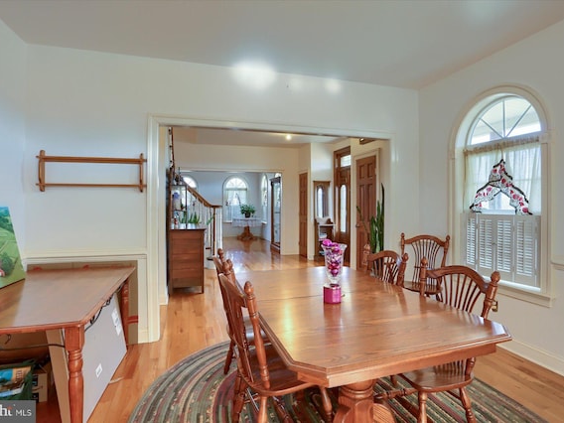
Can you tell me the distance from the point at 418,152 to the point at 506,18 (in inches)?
65.5

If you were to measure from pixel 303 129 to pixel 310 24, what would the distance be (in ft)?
3.71

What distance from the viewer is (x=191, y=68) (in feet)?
10.1

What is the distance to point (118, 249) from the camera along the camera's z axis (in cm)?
287

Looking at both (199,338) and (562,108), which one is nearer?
(562,108)

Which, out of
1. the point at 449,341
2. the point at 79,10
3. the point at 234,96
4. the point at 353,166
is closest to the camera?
the point at 449,341

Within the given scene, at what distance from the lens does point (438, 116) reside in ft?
11.7

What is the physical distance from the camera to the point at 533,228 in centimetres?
260

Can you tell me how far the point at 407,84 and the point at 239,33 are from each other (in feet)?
6.97

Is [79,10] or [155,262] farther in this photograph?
[155,262]

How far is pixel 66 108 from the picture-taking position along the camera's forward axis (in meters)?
2.78

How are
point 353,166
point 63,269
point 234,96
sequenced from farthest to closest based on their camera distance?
point 353,166 → point 234,96 → point 63,269

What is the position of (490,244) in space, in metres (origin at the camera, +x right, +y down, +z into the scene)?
(2.01, 0.32, 2.99)

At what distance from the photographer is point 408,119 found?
381 cm

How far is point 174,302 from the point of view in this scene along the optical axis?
4218 millimetres

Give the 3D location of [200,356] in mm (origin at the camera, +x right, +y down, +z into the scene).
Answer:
(-695, 1237, 2659)

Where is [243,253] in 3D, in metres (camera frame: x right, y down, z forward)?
(-1.01, 1.12, 8.30)

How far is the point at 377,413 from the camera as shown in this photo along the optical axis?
4.94 ft

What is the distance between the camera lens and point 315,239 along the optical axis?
7211 millimetres

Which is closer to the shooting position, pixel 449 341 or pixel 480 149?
pixel 449 341

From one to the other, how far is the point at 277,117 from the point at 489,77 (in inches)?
81.5

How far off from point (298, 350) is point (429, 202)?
311 centimetres

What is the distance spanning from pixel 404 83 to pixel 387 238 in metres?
1.84
